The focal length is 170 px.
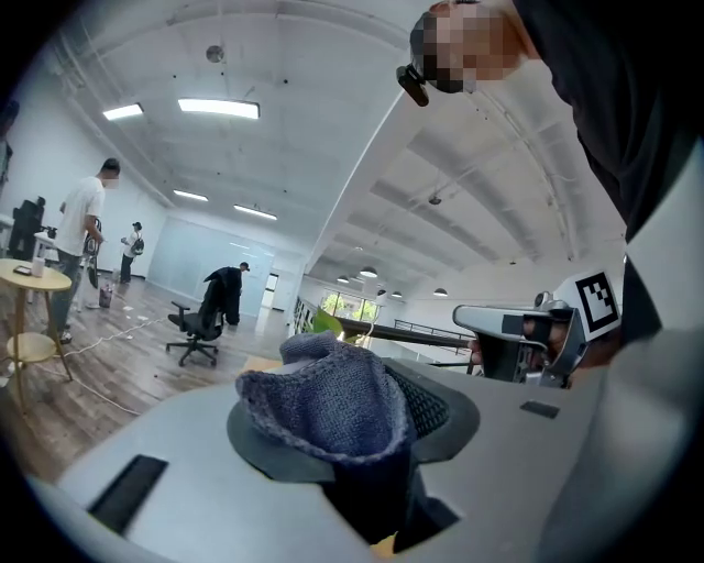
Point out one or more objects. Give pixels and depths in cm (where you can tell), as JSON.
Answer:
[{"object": "leaf", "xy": [323, 322]}, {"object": "office chair", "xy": [204, 324], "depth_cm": 136.0}, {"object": "bunched cloth", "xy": [326, 396]}]

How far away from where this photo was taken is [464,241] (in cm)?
400.5

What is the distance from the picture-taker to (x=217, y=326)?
4.992 ft
